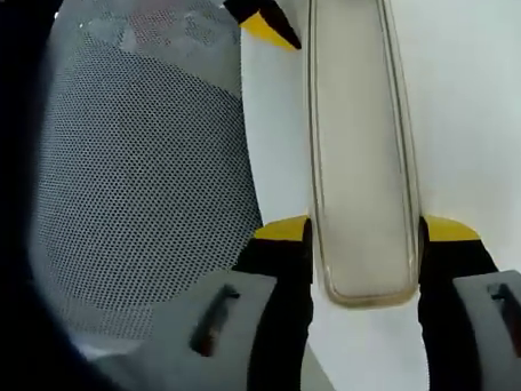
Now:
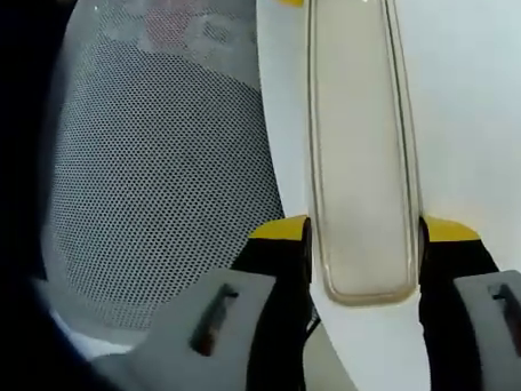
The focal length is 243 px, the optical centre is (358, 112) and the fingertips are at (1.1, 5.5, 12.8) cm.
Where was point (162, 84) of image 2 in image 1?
[146, 86]
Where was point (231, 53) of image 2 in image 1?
[213, 53]
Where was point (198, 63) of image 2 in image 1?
[181, 67]
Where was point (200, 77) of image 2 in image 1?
[183, 81]
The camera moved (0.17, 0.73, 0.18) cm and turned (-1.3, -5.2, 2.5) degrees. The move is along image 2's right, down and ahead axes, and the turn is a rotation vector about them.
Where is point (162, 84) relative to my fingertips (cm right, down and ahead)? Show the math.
In image 1: (146, 86)
Lens distortion: too large to triangulate
Estimated depth ≈ 18.3 cm
Right of the camera ≈ -19.7 cm
Down from the camera ≈ -2.9 cm
Offset = (right, down, depth) - fingertips = (-19.7, -2.9, 18.3) - (1.1, 5.5, 12.8) = (-20.8, -8.4, 5.5) cm
If I closed now, would that point be between the fingertips? no
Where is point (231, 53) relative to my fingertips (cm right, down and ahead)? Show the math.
In image 1: (213, 53)
Lens distortion: too large to triangulate
Estimated depth ≈ 23.8 cm
Right of the camera ≈ -14.2 cm
Down from the camera ≈ -6.6 cm
Offset = (right, down, depth) - fingertips = (-14.2, -6.6, 23.8) - (1.1, 5.5, 12.8) = (-15.3, -12.1, 11.0) cm
If I closed now, would that point be between the fingertips? no
